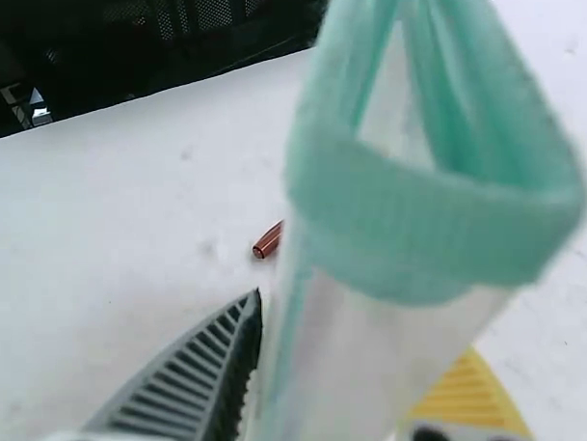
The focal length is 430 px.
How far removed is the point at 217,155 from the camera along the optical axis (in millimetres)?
381

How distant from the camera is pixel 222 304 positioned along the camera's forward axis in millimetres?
277

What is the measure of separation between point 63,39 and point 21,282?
381 millimetres

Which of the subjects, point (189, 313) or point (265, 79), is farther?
point (265, 79)

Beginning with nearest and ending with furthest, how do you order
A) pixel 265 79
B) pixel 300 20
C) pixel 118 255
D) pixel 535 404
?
pixel 535 404
pixel 118 255
pixel 265 79
pixel 300 20

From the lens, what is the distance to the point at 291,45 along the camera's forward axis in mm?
673

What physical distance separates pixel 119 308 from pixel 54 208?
0.406 ft

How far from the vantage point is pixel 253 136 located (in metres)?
0.40

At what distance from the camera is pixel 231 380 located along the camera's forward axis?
100 millimetres

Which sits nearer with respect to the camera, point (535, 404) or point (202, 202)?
point (535, 404)

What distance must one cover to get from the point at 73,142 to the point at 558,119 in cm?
43.8

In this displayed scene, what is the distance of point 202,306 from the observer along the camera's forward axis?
0.909 ft

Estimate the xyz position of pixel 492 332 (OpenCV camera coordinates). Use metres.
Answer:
(0.113, 0.064, 0.250)

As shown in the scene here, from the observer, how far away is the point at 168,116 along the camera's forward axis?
42.9 centimetres

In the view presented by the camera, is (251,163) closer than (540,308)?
No

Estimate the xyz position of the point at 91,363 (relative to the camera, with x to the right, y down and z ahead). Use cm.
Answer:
(-11.9, 8.4, 25.5)

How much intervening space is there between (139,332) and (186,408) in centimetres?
19.8

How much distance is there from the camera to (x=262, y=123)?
16.17 inches

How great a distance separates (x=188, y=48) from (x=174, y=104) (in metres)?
0.22

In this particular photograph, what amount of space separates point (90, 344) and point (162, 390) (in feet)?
0.67

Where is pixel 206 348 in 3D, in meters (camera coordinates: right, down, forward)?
(-0.021, 0.030, 0.103)

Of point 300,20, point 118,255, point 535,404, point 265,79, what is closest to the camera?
point 535,404

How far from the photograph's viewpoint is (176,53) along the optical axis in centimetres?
61.7
